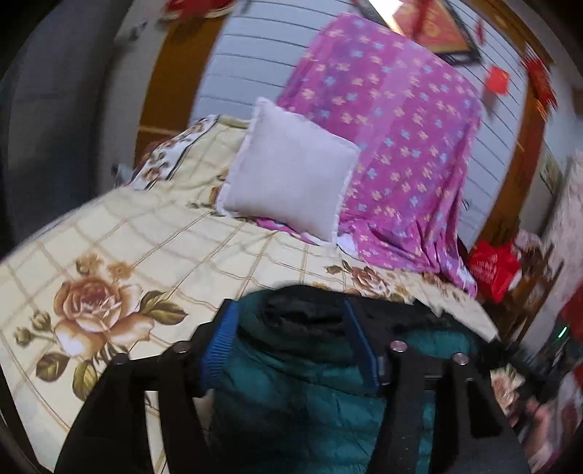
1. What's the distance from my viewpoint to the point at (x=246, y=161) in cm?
63.8 centimetres
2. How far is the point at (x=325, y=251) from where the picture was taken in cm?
64.2 centimetres
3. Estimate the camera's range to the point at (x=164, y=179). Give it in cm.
67.2 centimetres
